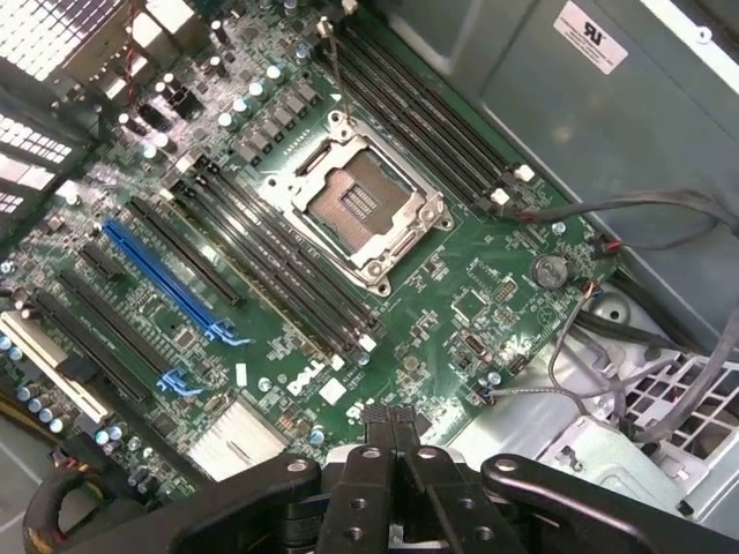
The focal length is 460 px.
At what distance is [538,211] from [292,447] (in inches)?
7.85

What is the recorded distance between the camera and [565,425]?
0.943 feet

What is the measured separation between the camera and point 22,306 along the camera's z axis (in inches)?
10.53

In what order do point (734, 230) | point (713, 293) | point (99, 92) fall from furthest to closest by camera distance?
1. point (99, 92)
2. point (713, 293)
3. point (734, 230)

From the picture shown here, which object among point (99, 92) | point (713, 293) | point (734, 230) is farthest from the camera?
point (99, 92)

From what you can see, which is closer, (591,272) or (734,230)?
(734,230)

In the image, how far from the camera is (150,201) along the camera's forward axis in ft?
0.920

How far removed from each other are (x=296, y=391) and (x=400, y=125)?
17.7 cm

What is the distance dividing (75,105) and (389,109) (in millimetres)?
186

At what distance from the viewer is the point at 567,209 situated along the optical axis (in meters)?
0.223

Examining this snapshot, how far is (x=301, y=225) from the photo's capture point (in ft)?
0.918

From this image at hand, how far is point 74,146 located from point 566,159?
28.6 centimetres

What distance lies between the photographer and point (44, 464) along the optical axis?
26.3 centimetres

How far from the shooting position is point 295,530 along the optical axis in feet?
0.310

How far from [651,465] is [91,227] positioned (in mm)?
326

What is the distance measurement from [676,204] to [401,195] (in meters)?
0.142

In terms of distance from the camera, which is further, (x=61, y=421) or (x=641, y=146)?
(x=61, y=421)

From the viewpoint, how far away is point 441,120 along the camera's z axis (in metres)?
0.278

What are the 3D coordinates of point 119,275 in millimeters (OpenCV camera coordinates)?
(-152, -5, 276)

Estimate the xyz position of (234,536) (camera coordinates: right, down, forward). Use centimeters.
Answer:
(-2.5, 4.8, 8.5)

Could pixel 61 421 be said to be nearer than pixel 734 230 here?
No

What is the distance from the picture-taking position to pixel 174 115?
281mm

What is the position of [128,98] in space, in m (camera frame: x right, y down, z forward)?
(-0.147, -0.113, 0.276)
